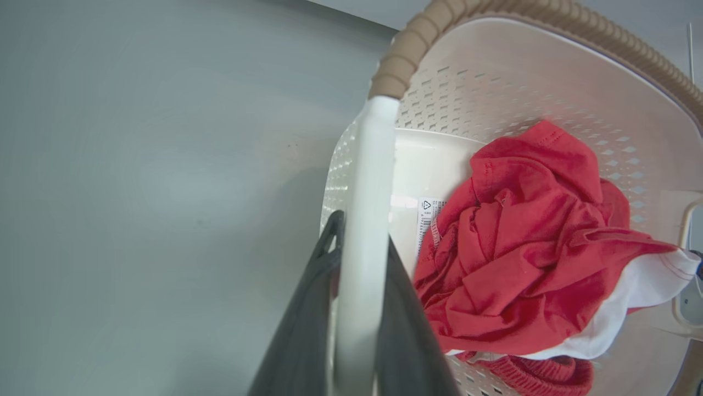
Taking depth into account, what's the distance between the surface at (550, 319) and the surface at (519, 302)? approx 0.8 inches
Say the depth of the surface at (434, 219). The surface at (434, 219) sits about 9.3 inches away.
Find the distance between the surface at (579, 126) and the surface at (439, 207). Around 4.8 inches, point to point.
